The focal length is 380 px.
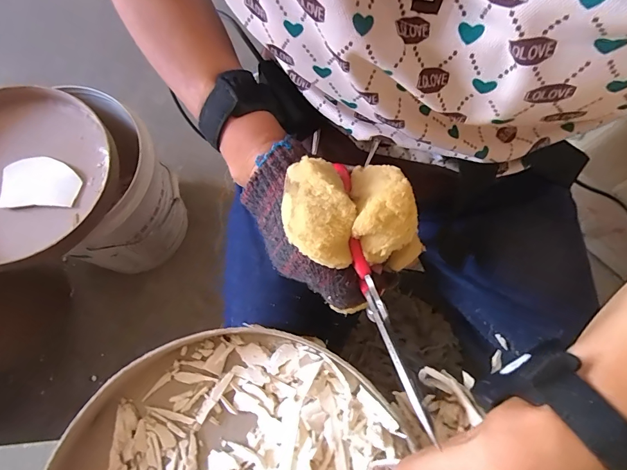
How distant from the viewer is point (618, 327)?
0.211m

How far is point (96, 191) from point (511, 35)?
0.590m

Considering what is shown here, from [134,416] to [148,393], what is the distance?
20 mm

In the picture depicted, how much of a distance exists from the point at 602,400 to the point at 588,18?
17.5cm

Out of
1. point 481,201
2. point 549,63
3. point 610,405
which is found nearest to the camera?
point 549,63

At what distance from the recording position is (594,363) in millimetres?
206

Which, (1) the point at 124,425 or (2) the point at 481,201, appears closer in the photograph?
(1) the point at 124,425

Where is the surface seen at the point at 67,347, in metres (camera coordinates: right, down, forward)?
(-0.533, 0.244, 0.781)

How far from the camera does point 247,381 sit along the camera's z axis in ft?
1.075

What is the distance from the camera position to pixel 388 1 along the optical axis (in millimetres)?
174

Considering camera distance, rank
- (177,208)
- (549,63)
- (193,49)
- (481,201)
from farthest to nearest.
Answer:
(177,208) → (481,201) → (193,49) → (549,63)

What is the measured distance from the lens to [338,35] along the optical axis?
0.175 m

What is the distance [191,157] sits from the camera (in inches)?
37.67

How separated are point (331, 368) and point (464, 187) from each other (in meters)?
0.222

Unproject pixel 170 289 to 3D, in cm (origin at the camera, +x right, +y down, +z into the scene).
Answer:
(-33.2, 12.7, 85.2)

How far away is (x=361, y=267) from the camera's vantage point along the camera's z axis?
0.237 metres

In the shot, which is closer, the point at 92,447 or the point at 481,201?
the point at 92,447

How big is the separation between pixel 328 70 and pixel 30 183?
0.554 meters

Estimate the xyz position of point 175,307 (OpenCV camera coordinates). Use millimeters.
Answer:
(-322, 167, 852)

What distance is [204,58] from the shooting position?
26.8cm

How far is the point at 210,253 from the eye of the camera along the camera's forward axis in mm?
912

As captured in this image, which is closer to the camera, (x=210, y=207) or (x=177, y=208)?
(x=177, y=208)

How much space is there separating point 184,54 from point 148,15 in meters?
0.038
